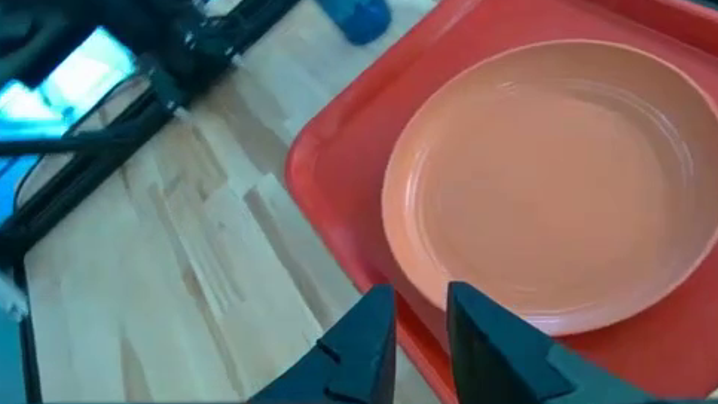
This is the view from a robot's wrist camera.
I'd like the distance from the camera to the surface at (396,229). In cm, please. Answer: The camera is 39.6 cm from the surface at (396,229).
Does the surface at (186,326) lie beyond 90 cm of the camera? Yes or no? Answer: No
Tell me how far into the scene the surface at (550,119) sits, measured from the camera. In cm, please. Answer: It's 40.6 cm away.
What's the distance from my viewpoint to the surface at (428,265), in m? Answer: 0.380 m from the camera.
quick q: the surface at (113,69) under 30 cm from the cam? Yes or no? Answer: No
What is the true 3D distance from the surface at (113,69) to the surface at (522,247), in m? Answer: Roughly 0.757 m in a straight line.
